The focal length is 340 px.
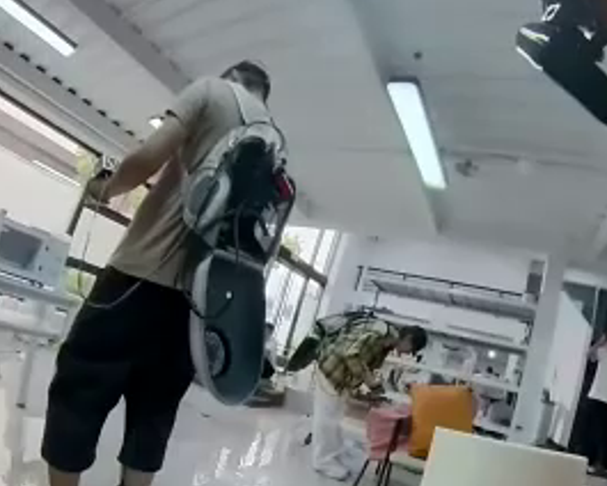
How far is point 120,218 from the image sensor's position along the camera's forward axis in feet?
16.76

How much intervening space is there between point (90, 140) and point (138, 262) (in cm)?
462.9

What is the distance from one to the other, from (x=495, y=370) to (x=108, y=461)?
3.48m

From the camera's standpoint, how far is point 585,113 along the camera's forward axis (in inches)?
77.20

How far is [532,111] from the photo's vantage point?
2206 mm

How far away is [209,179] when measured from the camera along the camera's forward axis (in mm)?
1015

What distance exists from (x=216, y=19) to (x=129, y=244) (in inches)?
90.81

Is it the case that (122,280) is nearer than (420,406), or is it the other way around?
(122,280)

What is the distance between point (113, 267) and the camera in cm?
102.4

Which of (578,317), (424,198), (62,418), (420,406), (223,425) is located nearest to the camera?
(62,418)

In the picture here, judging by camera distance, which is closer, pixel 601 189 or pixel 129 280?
pixel 129 280

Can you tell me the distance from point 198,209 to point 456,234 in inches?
151.15

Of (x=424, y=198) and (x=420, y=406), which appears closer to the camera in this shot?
(x=420, y=406)

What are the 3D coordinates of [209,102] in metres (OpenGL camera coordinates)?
(-0.287, 0.427, -1.066)

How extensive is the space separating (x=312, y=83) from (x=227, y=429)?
307.6 cm

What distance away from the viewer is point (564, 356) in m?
4.37

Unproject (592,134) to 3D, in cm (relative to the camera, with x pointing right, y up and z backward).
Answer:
(207.4, 94.8, -206.6)

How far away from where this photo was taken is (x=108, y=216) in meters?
4.98

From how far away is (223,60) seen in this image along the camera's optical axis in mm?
3003

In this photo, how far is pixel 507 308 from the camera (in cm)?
330.3

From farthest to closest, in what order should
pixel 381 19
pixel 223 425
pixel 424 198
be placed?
pixel 424 198
pixel 223 425
pixel 381 19

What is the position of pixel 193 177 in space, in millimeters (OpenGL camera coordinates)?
(-319, 193, -1039)

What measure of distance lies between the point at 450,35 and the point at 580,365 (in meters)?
5.21
